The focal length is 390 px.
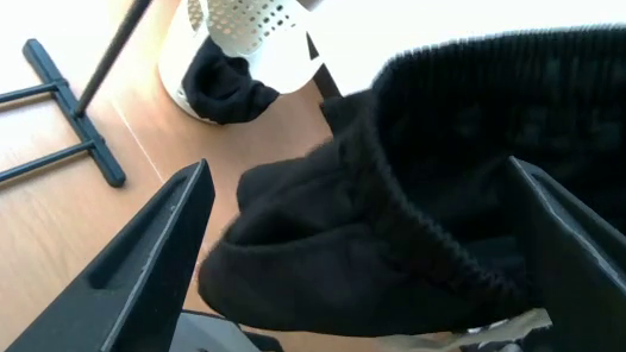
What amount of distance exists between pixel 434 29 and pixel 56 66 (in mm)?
1130

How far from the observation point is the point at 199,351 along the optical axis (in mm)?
781

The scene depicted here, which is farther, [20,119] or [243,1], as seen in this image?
[243,1]

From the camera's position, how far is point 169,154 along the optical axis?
1.130 m

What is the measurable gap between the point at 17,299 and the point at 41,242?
4.84 inches

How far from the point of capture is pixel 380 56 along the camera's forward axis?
4.863ft

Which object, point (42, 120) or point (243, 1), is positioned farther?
point (243, 1)

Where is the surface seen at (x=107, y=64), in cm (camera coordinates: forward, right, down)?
(78.5, -40.2, -21.9)

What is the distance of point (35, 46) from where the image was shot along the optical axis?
37.74 inches

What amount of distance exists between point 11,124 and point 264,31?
74.1 cm

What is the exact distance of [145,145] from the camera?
1.090 meters

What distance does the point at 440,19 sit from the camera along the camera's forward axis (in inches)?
51.19

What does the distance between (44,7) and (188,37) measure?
0.395 m

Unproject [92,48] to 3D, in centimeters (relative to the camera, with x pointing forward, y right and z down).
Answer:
(108.0, -59.4, -34.5)

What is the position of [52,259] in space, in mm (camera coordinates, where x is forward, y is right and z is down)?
(871, -573, 186)

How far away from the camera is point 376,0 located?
1.397 meters

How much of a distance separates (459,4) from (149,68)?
99.0cm

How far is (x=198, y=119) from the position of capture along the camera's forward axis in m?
1.226

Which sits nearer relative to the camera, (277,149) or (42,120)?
(42,120)

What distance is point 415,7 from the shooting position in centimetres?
132.9

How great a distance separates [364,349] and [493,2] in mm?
1261
